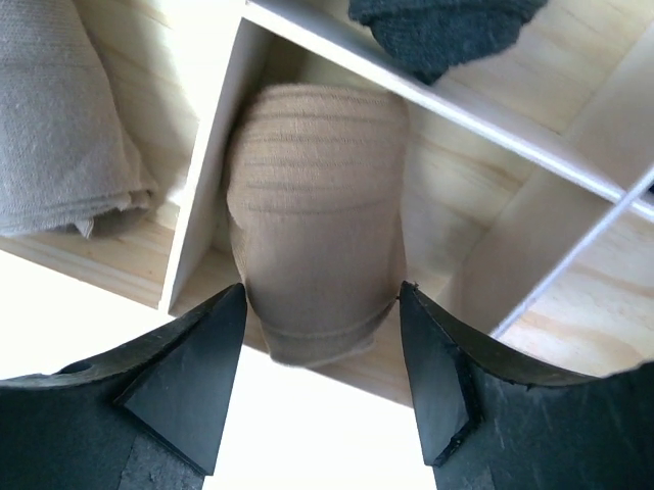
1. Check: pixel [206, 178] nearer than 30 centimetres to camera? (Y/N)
Y.
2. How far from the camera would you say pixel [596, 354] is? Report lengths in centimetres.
~19.6 centimetres.
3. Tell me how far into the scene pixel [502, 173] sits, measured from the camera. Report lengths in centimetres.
~15.2 centimetres.
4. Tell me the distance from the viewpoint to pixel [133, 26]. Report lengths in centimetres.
~13.7 centimetres.
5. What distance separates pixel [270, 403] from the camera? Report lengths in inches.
~10.1 inches.
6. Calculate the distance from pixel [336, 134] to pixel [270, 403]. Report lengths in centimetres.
~20.1 centimetres.
